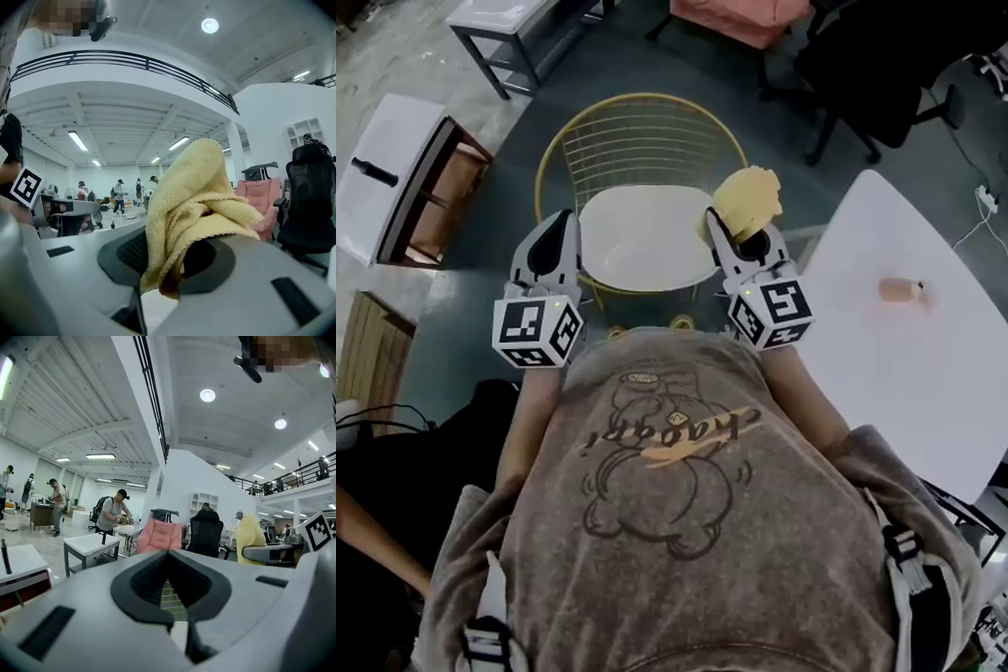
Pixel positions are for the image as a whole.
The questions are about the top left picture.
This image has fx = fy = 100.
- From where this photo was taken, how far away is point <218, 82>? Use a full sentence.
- From where the picture was taken, point <218, 82> is about 349.9 centimeters away.
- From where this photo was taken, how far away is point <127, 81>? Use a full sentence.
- From where the picture was taken, point <127, 81> is about 105.0 centimeters away.
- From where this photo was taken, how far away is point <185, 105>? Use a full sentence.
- From where the picture was taken, point <185, 105> is about 169.1 centimeters away.
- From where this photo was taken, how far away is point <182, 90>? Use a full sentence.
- From where the picture was taken, point <182, 90> is about 151.4 centimeters away.
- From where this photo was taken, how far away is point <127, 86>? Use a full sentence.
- From where the picture was taken, point <127, 86> is about 111.1 centimeters away.
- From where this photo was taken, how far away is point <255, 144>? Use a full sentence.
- From where the picture was taken, point <255, 144> is about 239.0 centimeters away.
